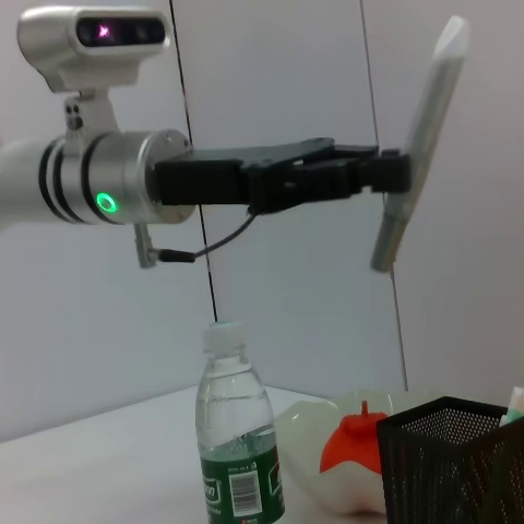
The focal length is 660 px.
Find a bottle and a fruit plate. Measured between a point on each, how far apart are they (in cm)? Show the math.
Bottle: pixel (235, 419), depth ≈ 48.6 cm
Fruit plate: pixel (348, 488), depth ≈ 52.0 cm
Offset in the image plane ≈ 10.6 cm
Depth offset = 52.0 - 48.6 = 3.4 cm
Total distance = sqrt(offset in the image plane^2 + depth offset^2) = sqrt(10.6^2 + 3.4^2) = 11.1 cm
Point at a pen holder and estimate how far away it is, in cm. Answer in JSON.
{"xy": [455, 468], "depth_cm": 38.4}
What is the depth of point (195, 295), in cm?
106.5
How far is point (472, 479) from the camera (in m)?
0.39
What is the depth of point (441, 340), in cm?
72.4
